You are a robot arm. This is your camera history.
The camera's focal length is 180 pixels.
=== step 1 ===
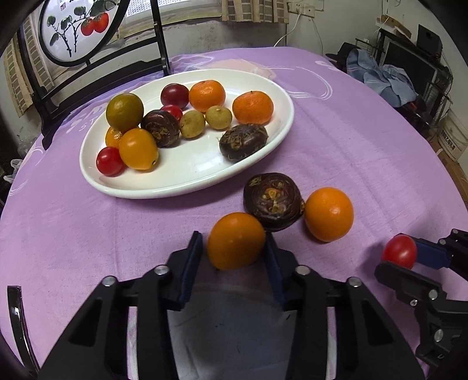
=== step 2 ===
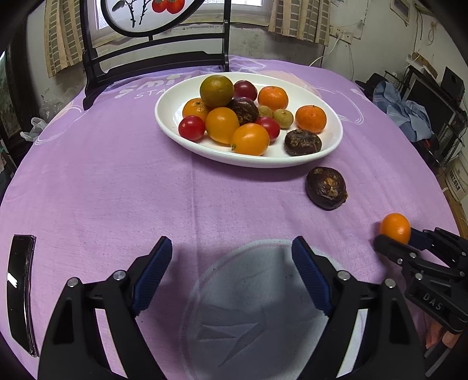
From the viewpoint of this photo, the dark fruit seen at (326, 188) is 5.9 inches away.
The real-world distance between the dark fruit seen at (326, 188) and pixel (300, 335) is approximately 5.0 inches.
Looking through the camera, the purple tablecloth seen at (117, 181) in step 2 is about 6.5 inches away.
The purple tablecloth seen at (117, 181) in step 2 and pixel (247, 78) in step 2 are 11.1 inches apart.
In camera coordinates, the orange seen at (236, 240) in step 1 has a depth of 3.8 inches.
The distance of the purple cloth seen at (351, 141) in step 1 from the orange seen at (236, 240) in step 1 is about 7.2 inches.
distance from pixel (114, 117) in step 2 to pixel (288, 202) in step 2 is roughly 11.7 inches
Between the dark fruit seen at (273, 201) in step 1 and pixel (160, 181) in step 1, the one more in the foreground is the dark fruit seen at (273, 201) in step 1.
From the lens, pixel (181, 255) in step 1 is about 3.7 inches away.
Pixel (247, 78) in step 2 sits 11.3 inches from the camera.
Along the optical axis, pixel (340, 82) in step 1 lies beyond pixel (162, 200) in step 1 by 4.7 inches.
